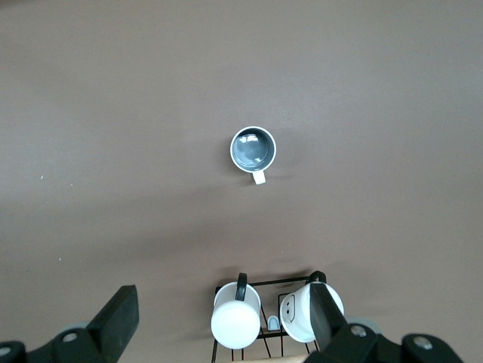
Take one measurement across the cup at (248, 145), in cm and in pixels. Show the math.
True size ≈ 9.1 cm
Opposite edges: (236, 134), (269, 164)
Size in the image = √((269 - 236)² + (164 - 134)²) = 45 px
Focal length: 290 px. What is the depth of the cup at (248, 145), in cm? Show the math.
Distance from the camera = focal length × true size / size in the image = 290 × 9.1 / 45 = 58.6 cm
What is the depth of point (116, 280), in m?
0.652
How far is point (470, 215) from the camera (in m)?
0.624
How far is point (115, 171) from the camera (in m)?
0.619
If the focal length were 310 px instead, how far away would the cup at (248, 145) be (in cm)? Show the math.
Distance from the camera = focal length × true size / size in the image = 310 × 9.1 / 45 = 62.7 cm
